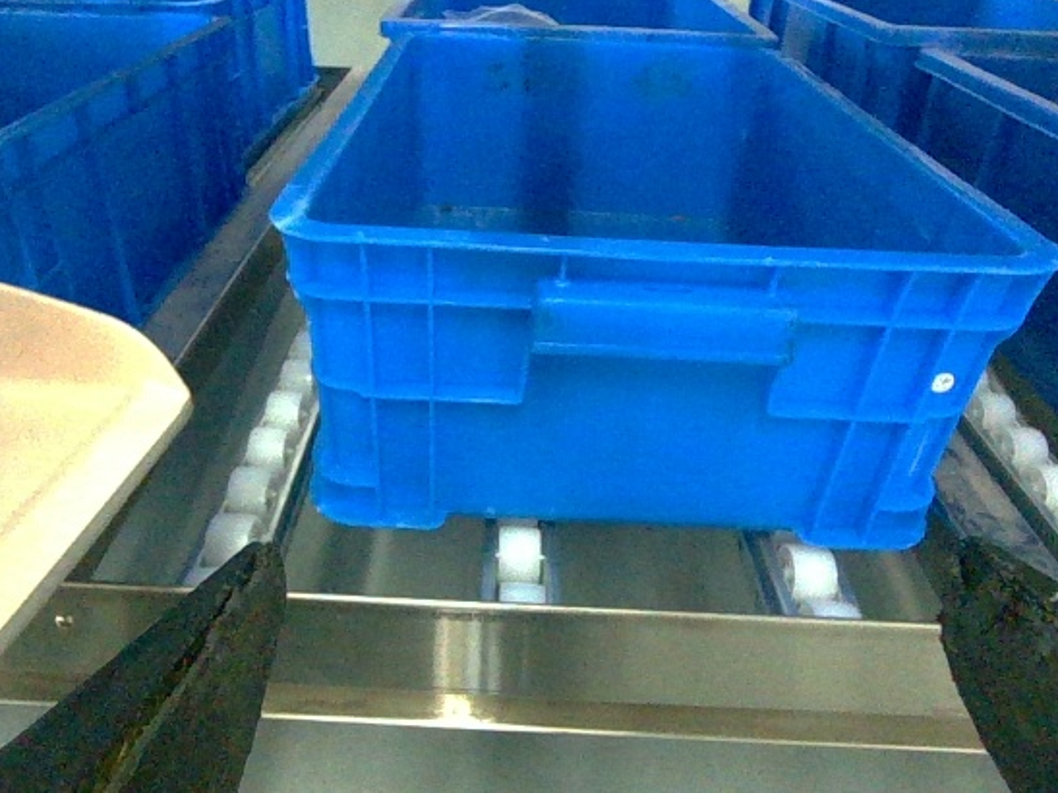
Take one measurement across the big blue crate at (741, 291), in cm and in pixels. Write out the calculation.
Real size: about 31.3 cm
Edge pixels: (290, 272), (1028, 304)
Apparent size = sqrt((1028 - 290)^2 + (304 - 272)^2) = 739 px
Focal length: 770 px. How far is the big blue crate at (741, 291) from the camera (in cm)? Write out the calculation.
Depth = focal length * real size / apparent size = 770 * 31.3 / 739 = 32.6 cm
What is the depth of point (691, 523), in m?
0.402
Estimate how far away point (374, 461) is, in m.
0.378
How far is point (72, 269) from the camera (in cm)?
46.7
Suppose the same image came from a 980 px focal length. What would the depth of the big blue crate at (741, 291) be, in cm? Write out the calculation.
Depth = focal length * real size / apparent size = 980 * 31.3 / 739 = 41.5 cm
